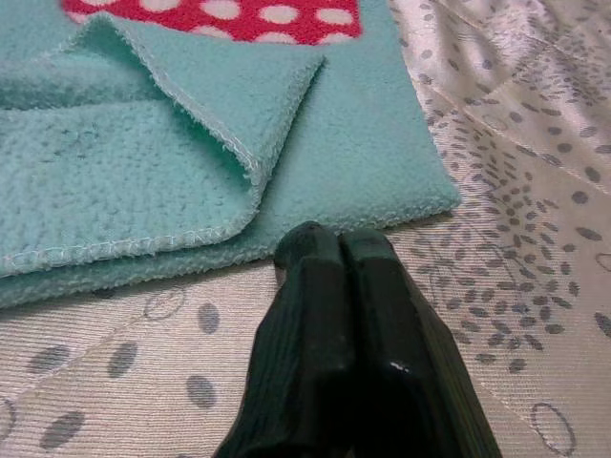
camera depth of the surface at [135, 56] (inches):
5.1
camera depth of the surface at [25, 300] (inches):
3.5
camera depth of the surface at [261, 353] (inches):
2.8
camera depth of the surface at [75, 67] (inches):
4.8
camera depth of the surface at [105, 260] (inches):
3.7
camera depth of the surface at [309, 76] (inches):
5.9
